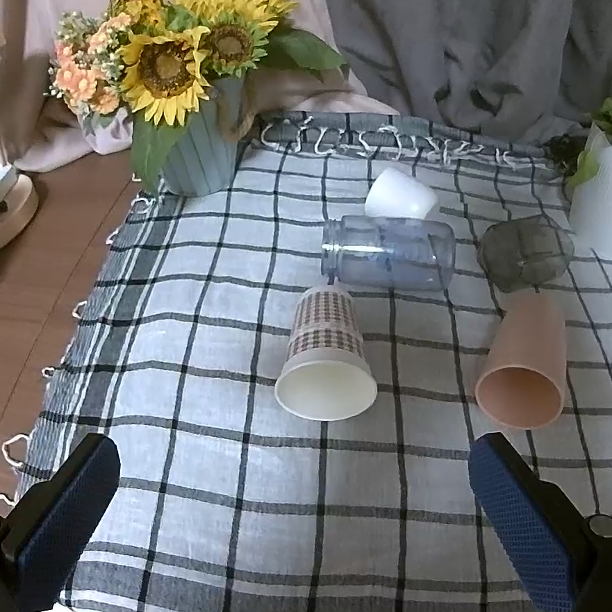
To centre the sunflower vase in a zoomed-in view, which direction should the image itself be dragged, left or right?
(1) right
(2) left
Answer: (1)
Suppose the small white cup at (x=400, y=195) stays put and the sunflower vase is blown away from it. Would the sunflower vase drift to the right in the photo?
(1) yes
(2) no
Answer: (2)
Suppose someone insists the sunflower vase is not closer to the camera than the pink cup at (x=525, y=362). Are they right or wrong?
(1) right
(2) wrong
Answer: (1)
Which side of the patterned paper cup at (x=327, y=355) is the inner side, facing the pink cup at (x=525, y=362), in the image, left or right?
(1) left
(2) right
Answer: (2)
Tap the small white cup at (x=400, y=195) on its side nearest the pink cup at (x=525, y=362). Does it scoot right or left as the camera sees it?
(1) left
(2) right
Answer: (1)
With depth measured from the camera, does `depth(the patterned paper cup at (x=327, y=355)) > depth(the small white cup at (x=400, y=195))` hold?
(1) yes
(2) no
Answer: (2)
